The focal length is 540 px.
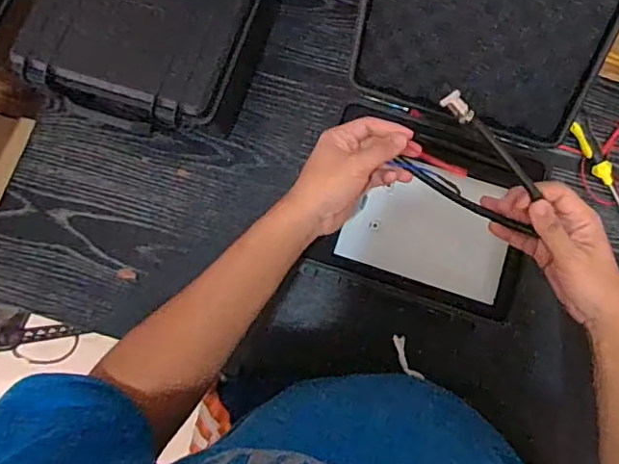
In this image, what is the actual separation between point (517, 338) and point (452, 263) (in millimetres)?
120

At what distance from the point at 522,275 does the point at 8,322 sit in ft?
3.004

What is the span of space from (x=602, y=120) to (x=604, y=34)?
22.2 cm

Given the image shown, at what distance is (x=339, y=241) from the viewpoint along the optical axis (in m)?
0.672

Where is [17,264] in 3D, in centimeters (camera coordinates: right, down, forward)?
(-38.4, 3.7, 79.7)

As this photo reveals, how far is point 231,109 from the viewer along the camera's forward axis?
771 millimetres

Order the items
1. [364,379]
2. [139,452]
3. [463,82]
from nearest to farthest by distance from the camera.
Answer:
[139,452] < [364,379] < [463,82]

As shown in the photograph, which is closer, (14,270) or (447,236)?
(447,236)

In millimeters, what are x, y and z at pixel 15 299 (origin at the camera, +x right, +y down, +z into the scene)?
(-390, 85, 812)

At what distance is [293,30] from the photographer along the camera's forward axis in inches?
30.49

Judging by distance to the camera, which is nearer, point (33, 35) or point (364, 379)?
point (364, 379)

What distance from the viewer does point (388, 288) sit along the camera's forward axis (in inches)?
26.47

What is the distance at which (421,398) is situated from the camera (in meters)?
0.519

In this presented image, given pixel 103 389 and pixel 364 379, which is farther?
pixel 364 379

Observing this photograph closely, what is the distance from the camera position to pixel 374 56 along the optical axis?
2.047 ft

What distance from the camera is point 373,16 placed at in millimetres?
594

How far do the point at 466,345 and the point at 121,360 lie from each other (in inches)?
14.78

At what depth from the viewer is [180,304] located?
0.517 meters

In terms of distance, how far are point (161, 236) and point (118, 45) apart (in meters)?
0.264

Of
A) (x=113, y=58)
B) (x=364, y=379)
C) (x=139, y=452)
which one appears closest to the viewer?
(x=139, y=452)

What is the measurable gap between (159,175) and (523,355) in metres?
0.546

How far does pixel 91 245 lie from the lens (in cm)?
78.4

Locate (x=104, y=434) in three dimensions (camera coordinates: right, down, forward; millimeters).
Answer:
(-152, 151, 463)
